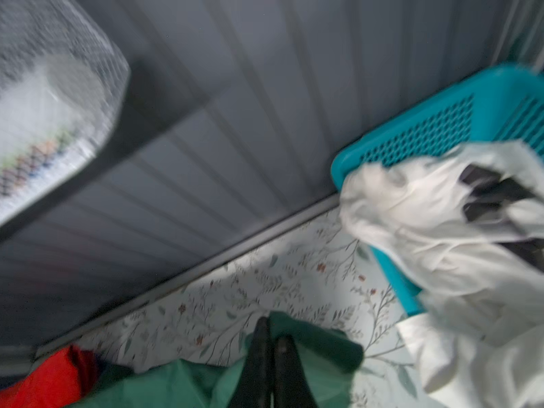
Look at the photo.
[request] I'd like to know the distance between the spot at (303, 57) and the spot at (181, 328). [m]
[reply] 0.484 m.
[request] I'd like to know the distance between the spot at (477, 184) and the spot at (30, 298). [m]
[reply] 0.801 m.
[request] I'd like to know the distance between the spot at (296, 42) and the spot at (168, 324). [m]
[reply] 0.514 m.
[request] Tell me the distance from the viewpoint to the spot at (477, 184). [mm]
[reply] 318 mm.
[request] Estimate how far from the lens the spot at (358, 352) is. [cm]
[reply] 10.1 cm.
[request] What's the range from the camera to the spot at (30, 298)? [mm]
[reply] 456 mm.
